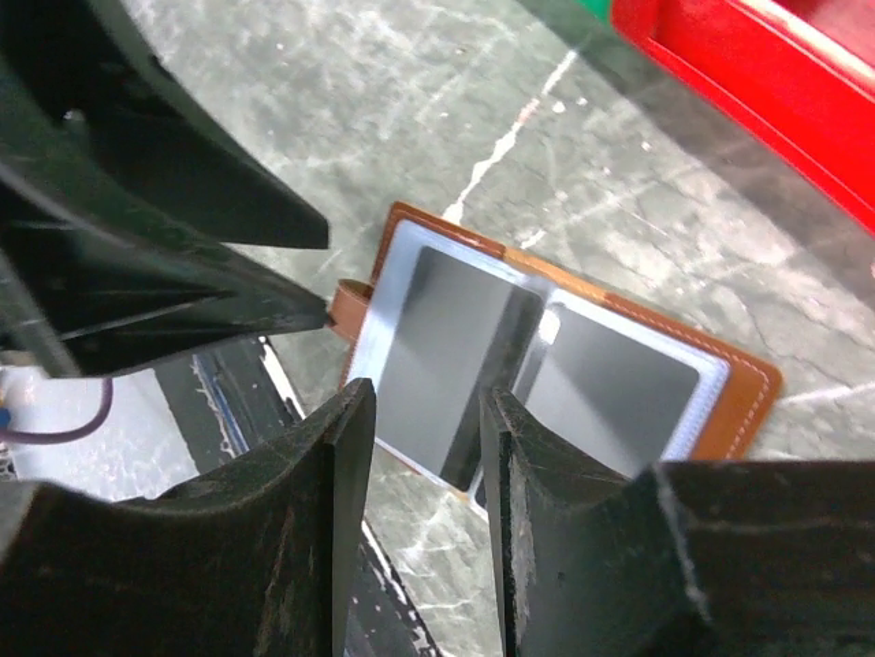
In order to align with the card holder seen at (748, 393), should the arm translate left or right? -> right
